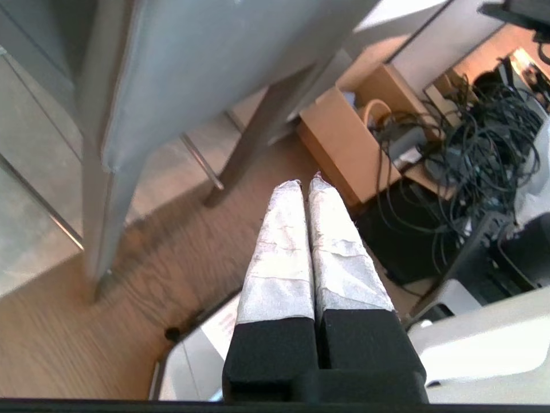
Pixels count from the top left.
* **camera range to point (199, 156):** 100.2 centimeters
* **point (476, 287) depth (from camera):** 52.3 centimeters
* **camera depth of the grey stool at (188, 67):** 22.6 centimeters
* **viewer distance to point (368, 338):** 7.4 centimeters
* **point (393, 103) depth (from camera):** 114.9 centimeters
* **point (173, 30) to the grey stool at (188, 67) straight line:** 4.4 centimeters
* **deeper object, point (431, 20) vs point (91, 132):** point (431, 20)
